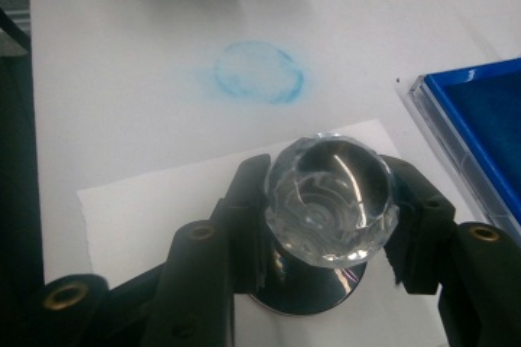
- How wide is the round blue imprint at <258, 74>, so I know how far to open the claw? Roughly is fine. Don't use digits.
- five centimetres
